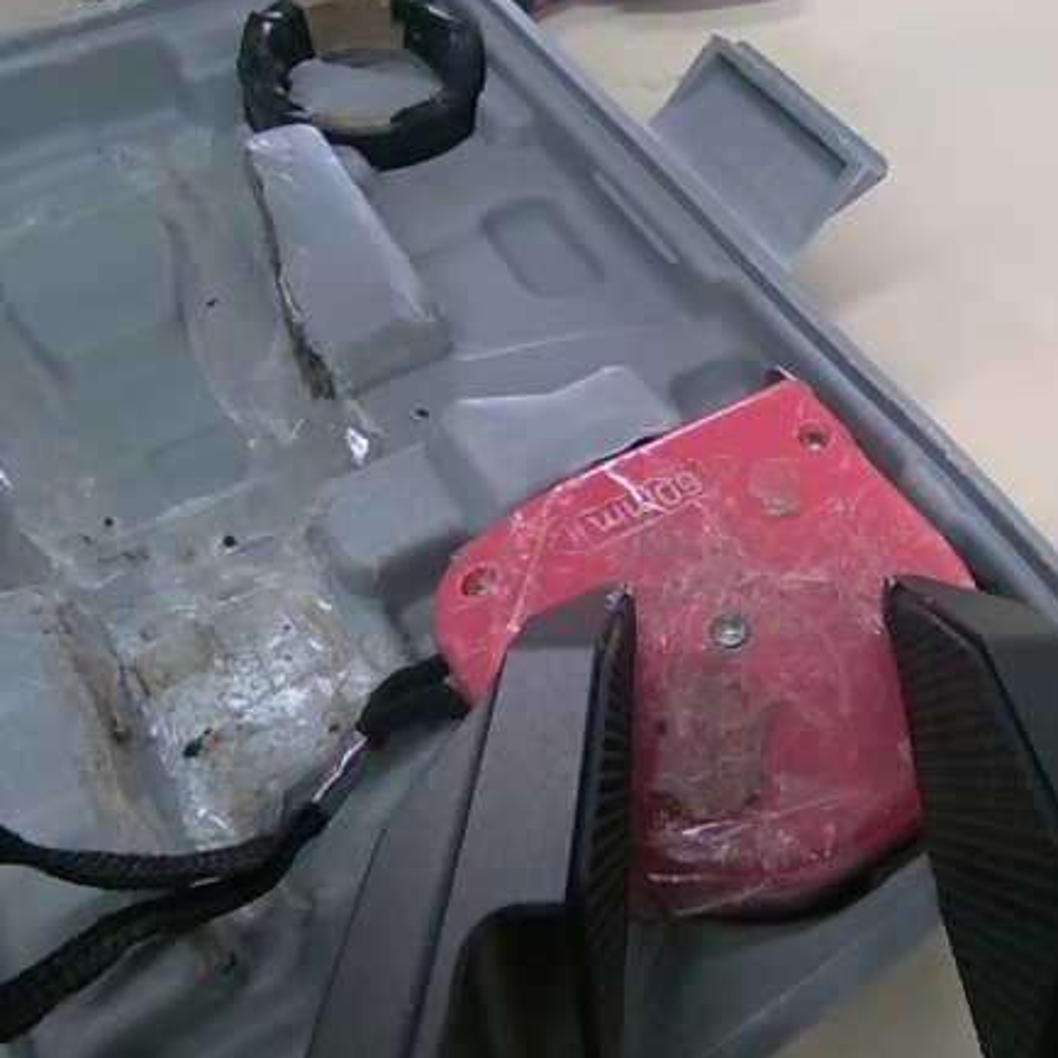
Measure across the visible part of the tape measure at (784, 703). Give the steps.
Real size ≈ 5.5 cm
Edges: (578, 476), (904, 836)
Size in pixels = sqrt((904 - 578)^2 + (836 - 476)^2) = 486 px
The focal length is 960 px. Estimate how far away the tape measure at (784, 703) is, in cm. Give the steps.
Distance from the camera = focal length * real size / size in pixels = 960 * 5.5 / 486 = 10.9 cm
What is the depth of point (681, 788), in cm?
9.6
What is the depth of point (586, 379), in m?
0.129
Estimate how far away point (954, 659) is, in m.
0.078
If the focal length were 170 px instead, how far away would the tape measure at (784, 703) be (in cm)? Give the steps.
Distance from the camera = focal length * real size / size in pixels = 170 * 5.5 / 486 = 1.9 cm
